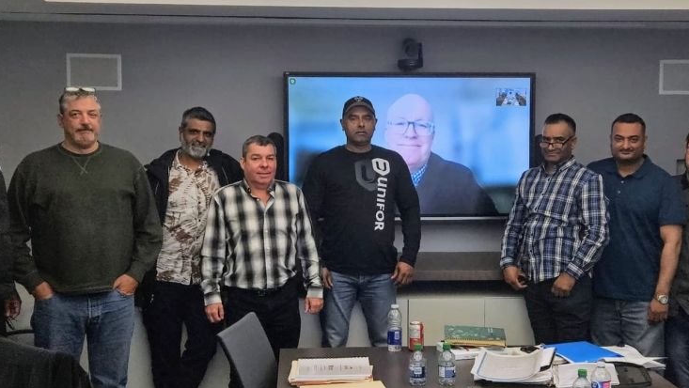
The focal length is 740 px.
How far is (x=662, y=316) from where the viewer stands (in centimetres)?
363

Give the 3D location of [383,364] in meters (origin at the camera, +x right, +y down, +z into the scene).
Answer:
(0.15, 0.66, 2.87)

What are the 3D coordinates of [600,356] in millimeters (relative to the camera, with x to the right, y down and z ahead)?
(987, 628, 2819)

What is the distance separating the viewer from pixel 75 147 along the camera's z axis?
3408mm

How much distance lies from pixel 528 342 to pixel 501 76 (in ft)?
5.54

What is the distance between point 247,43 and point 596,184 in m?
2.40

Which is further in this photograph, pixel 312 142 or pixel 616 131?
pixel 312 142

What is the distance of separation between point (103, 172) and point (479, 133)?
2.41 meters

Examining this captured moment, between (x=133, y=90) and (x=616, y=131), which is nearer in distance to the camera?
(x=616, y=131)

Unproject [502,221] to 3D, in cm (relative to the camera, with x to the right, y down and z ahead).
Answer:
(104, 18, 485)

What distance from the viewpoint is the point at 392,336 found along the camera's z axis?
120 inches

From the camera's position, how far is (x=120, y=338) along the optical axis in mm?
3493

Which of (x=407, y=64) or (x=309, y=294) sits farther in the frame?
(x=407, y=64)

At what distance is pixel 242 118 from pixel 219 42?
1.66 feet

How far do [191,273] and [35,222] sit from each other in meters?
0.87

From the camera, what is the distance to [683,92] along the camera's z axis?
492 cm

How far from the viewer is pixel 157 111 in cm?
481

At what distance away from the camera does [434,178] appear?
4.79 meters

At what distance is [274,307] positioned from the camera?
360 centimetres

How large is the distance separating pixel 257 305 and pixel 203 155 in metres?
0.91

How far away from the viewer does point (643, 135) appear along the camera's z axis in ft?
12.1
